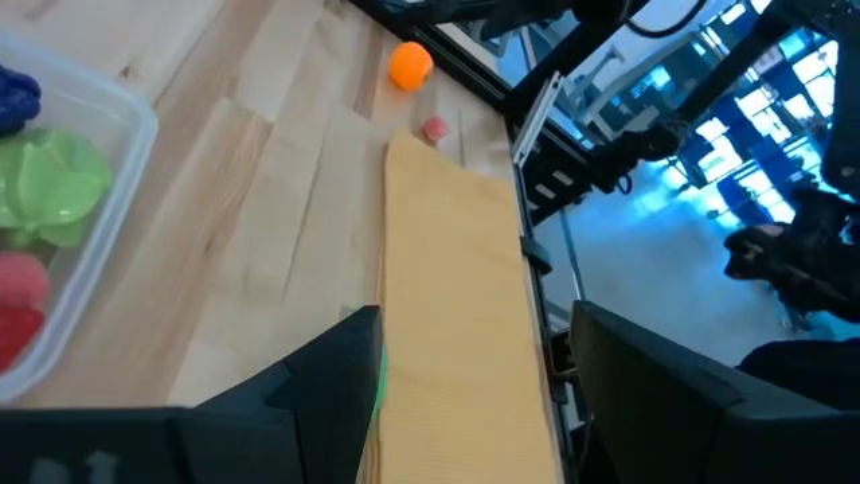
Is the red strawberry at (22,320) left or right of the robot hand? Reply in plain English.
Left, judging by the image.
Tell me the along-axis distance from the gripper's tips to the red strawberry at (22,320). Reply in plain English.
5.9 centimeters from the fingertips.
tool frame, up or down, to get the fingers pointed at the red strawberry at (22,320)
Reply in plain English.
You'd move down.
